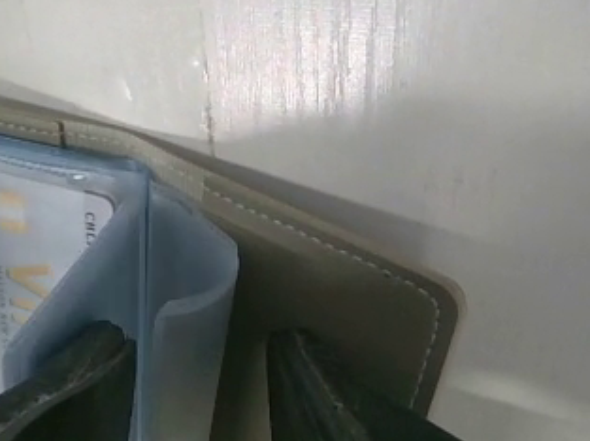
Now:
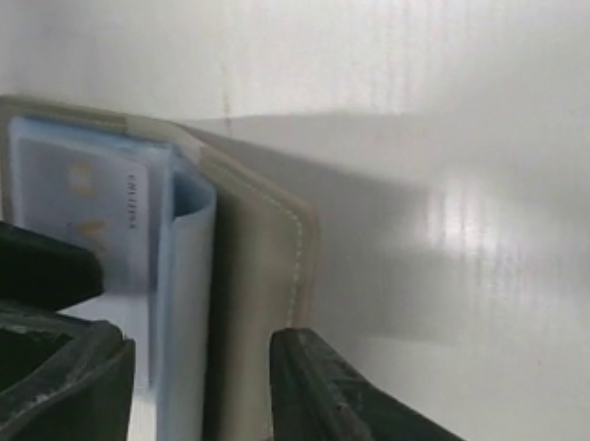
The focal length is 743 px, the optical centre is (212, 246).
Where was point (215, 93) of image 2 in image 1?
[193, 96]
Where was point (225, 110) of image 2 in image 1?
[206, 121]
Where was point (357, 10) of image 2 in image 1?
[410, 5]
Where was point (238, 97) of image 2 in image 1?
[224, 102]
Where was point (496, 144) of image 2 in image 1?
out of view
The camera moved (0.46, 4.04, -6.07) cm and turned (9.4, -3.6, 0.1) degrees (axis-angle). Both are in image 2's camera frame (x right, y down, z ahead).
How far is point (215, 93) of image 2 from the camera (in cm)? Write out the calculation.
Same point in image 1: (193, 96)
Lens distortion: small
Without the rotation = (193, 96) rotated by (-9.4, 3.6, -0.1) degrees = (240, 220)
Shift in y = 220 - 93 = 127 px
Pixels from centre = 220 - 246 = -26 px
Depth = (focal length × move down - pixels from centre × move ahead) / shift = (743 × 4.04 - (-26) × (-6.07)) / 127 = (3001.72 - 157.82) / 127 = 2843.9 / 127 = 22.4 cm
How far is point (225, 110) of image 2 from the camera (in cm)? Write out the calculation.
Same point in image 1: (206, 121)
Lens distortion: small
Without the rotation = (206, 121) rotated by (-9.4, 3.6, -0.1) degrees = (252, 244)
Shift in y = 244 - 110 = 134 px
Pixels from centre = 244 - 246 = -2 px
Depth = (focal length × move down - pixels from centre × move ahead) / shift = (743 × 4.04 - (-2) × (-6.07)) / 134 = (3001.72 - 12.14) / 134 = 2989.58 / 134 = 22.3 cm
